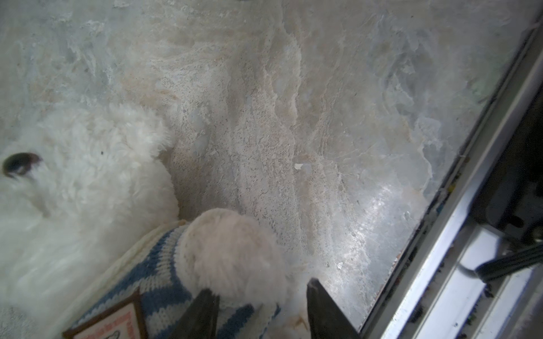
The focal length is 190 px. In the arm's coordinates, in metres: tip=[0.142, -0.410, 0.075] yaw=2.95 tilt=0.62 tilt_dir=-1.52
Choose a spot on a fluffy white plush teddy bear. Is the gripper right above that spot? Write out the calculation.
Fluffy white plush teddy bear: at (87, 187)
Where the gripper would land: (274, 255)
Gap right in the picture ≈ -0.106 m
Gap up in the picture ≈ 0.050 m
Picture right, in the arm's axes = (cos(yaw), sin(yaw)) = (cos(2.95), sin(2.95)) = (-0.982, 0.190)
Picture up, in the arm's axes = (-sin(yaw), cos(yaw)) = (-0.190, -0.982)
Move = gap right × picture right + gap up × picture up = -0.106 × (-0.982, 0.190) + 0.050 × (-0.190, -0.982) = (0.095, -0.069) m
Target = tip + move = (0.142, -0.410) + (0.095, -0.069) = (0.237, -0.479) m
Distance to move = √(0.095² + (-0.069)²) = 0.117 m
Lined up (within 0.02 m)? 0.117 ≥ 0.02, so no
